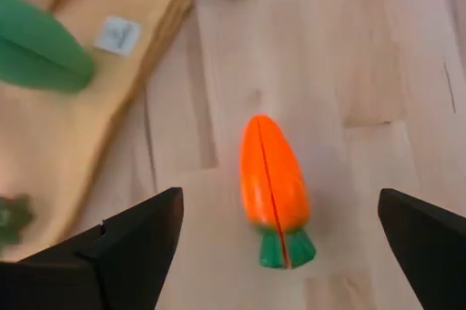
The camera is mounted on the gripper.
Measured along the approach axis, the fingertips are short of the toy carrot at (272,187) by 5.2 centimeters.
